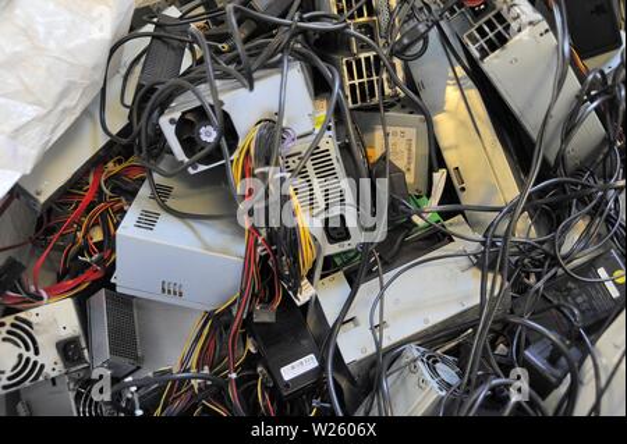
distance between the perforated metal grill at (x=316, y=180) and the silver metal power supply at (x=181, y=244) ... 16 cm
the surface at (x=201, y=260) z-depth ... 97 cm
the silver metal power supply at (x=181, y=244) depth ... 97 cm
distance camera to the computer power supply unit at (x=464, y=130) ... 105 cm
